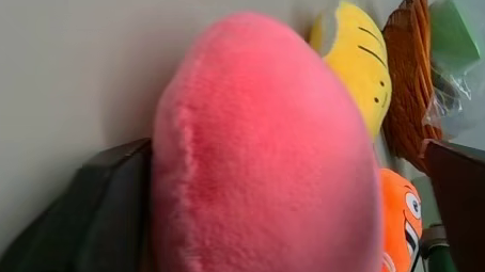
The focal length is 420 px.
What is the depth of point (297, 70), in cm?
9.8
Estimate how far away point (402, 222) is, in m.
0.28
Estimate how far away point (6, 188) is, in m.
0.07
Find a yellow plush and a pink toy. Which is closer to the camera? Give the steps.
Yellow plush: pixel (346, 37), depth ≈ 23.3 cm
Pink toy: pixel (268, 233), depth ≈ 7.9 cm
Comparison: 7.9 < 23.3
Answer: pink toy
